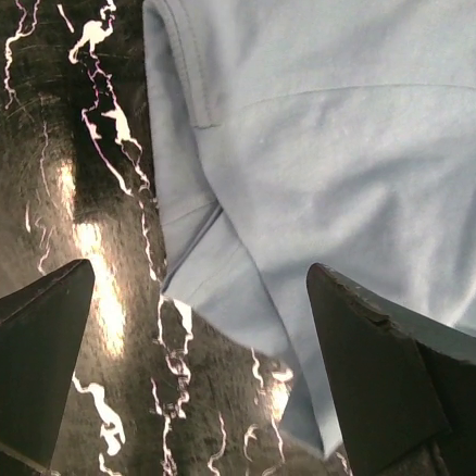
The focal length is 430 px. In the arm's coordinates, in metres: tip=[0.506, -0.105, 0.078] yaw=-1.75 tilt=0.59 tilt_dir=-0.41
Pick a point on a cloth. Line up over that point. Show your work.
Cloth: at (351, 112)
Going straight down, the gripper lands at: (182, 223)
Gap right in the picture ≈ 0.077 m
Gap up in the picture ≈ 0.054 m
Picture right, in the arm's axes = (cos(yaw), sin(yaw)) = (cos(-1.75), sin(-1.75)) = (-0.178, -0.984)
Picture up, in the arm's axes = (-sin(yaw), cos(yaw)) = (0.984, -0.178)
Move = gap right × picture right + gap up × picture up = 0.077 × (-0.178, -0.984) + 0.054 × (0.984, -0.178) = (0.039, -0.085) m
New position = tip + move = (0.506, -0.105) + (0.039, -0.085) = (0.545, -0.190) m
Distance to move = √(0.039² + (-0.085)²) = 0.094 m
Already lined up (within 0.02 m)? 0.094 ≥ 0.02, so no
